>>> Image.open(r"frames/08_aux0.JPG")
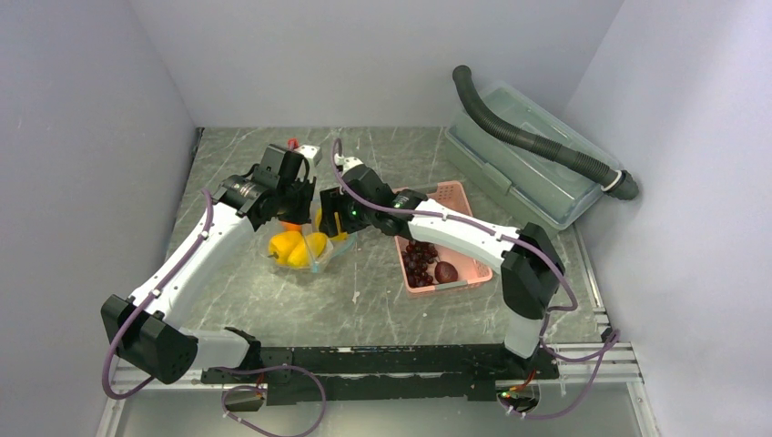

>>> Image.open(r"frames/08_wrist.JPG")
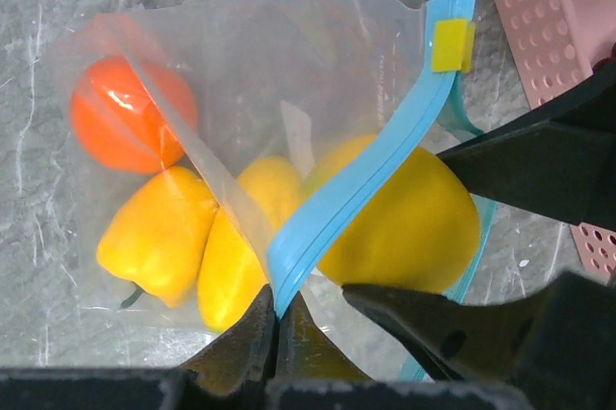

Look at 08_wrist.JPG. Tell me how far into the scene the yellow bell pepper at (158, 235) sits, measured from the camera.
approximately 269 millimeters
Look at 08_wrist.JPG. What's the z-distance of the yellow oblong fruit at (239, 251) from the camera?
approximately 268 millimeters
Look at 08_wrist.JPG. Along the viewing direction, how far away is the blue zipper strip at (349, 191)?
approximately 116 millimeters
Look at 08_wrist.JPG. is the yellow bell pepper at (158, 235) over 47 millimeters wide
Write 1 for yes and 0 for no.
1
